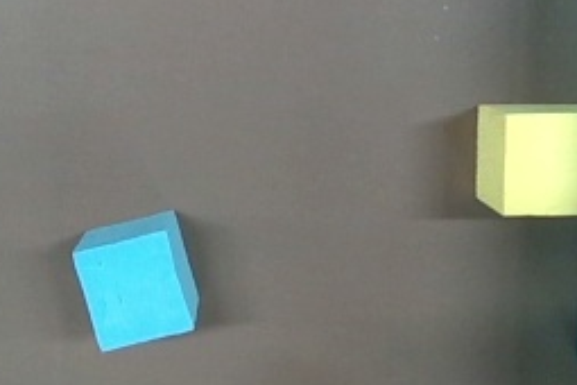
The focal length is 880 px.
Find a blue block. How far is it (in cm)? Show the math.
Position in the image: (132, 263)
Edge pixels: (85, 295), (188, 268)
Apparent span = sqrt((188 - 85)^2 + (295 - 268)^2) = 106 px
Actual span ≈ 6.2 cm
Depth = focal length * actual span / apparent span = 880 * 6.2 / 106 = 51.5 cm
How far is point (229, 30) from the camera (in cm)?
54.6
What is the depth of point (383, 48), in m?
0.547
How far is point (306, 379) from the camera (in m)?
0.582
